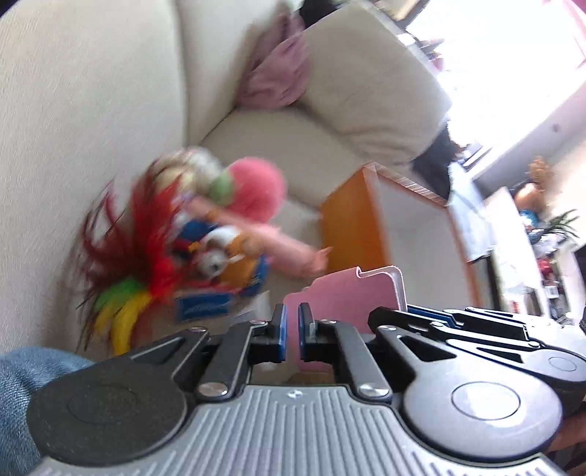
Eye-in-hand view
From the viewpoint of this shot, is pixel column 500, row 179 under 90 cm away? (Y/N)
N

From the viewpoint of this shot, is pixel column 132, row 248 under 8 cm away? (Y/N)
N

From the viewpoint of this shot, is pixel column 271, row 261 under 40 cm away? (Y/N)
Y

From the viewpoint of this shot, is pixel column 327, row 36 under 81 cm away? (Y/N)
Y

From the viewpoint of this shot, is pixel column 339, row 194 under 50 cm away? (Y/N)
Y

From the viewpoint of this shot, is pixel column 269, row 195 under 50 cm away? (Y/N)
Y

